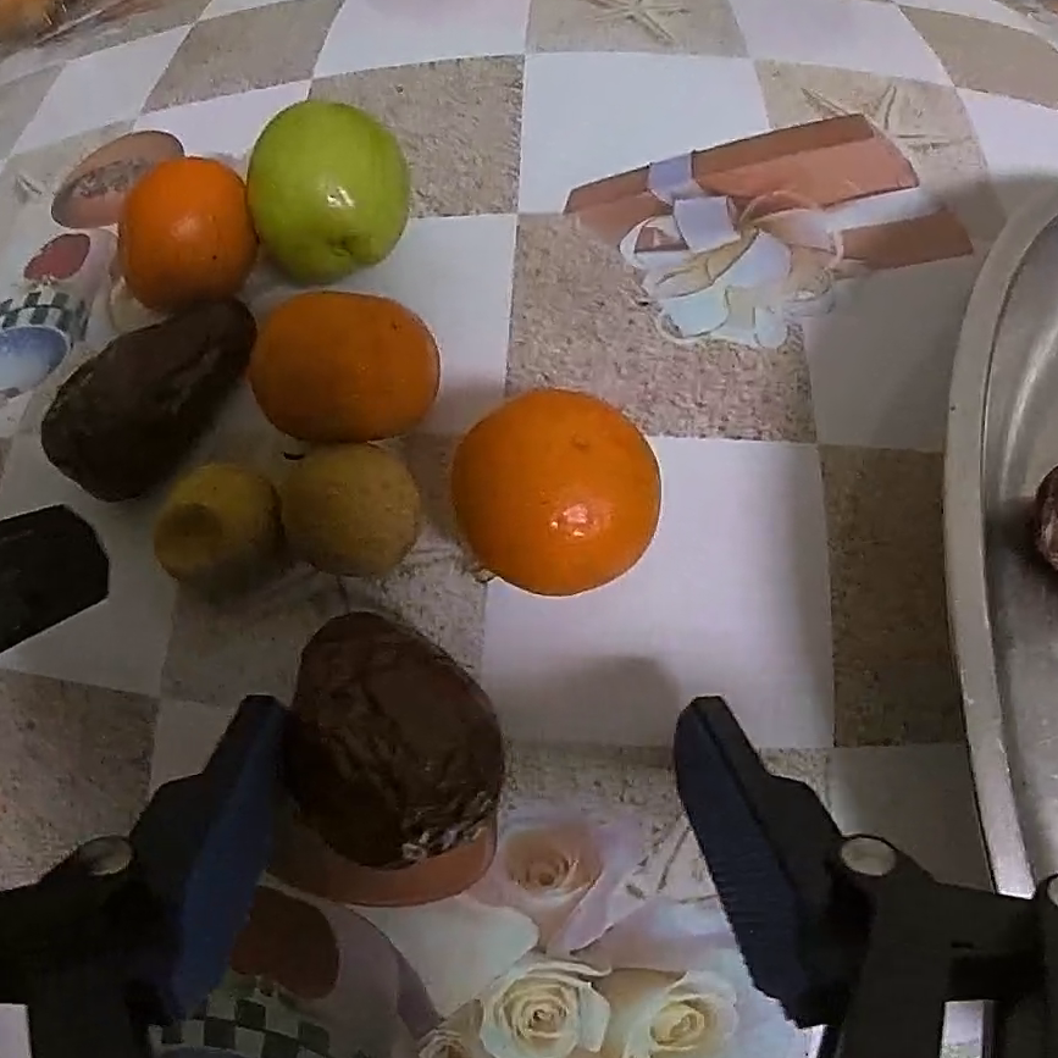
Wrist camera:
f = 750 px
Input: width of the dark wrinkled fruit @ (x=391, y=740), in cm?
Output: 3.3
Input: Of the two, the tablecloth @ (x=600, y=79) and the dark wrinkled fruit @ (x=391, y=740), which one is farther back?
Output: tablecloth
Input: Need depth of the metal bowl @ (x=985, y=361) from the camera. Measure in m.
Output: 0.110
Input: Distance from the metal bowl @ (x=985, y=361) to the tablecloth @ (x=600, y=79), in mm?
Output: 133
